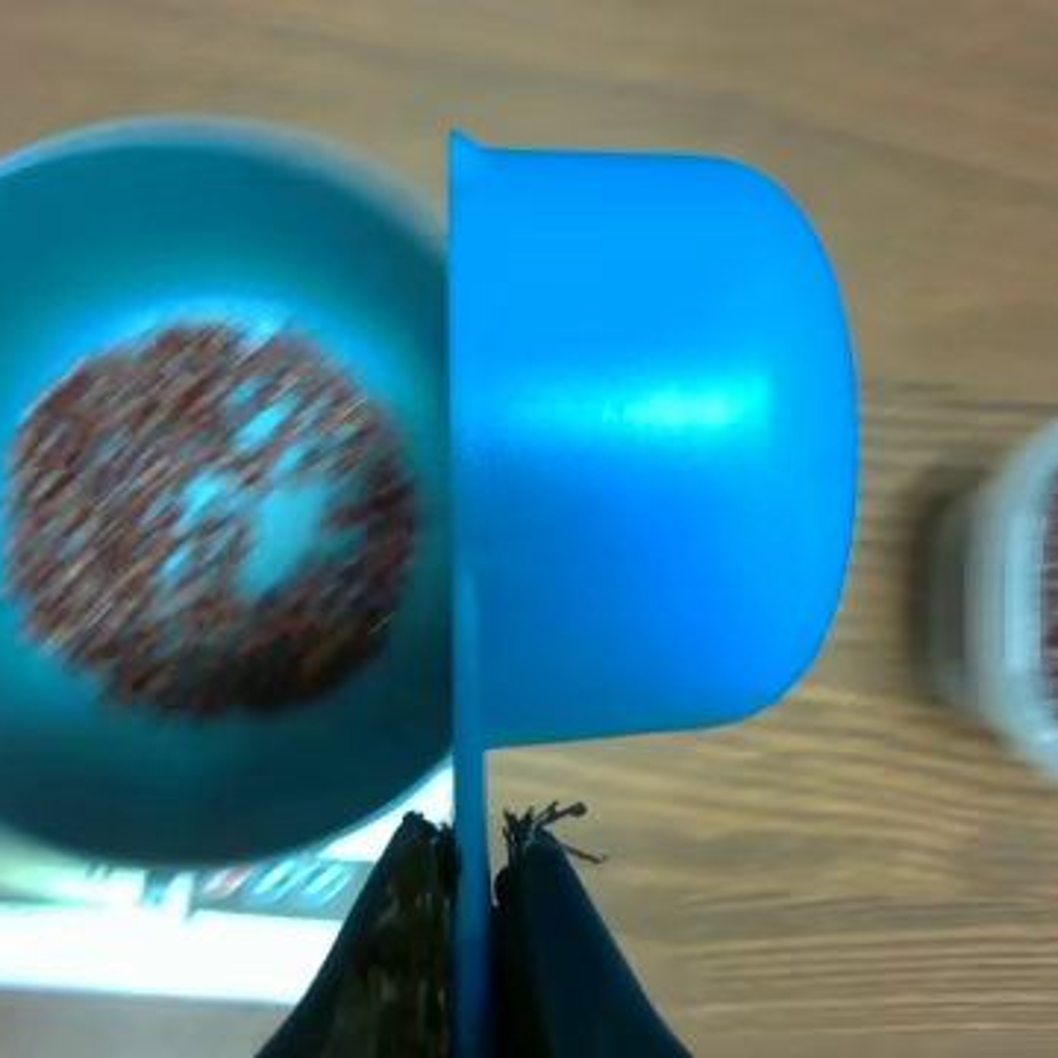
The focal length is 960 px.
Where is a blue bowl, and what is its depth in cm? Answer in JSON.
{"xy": [139, 224], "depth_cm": 24.3}
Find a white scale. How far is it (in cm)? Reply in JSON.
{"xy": [16, 915], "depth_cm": 27.2}
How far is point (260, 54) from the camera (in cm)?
32.7
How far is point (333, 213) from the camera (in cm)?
23.5
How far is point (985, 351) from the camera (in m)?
0.37
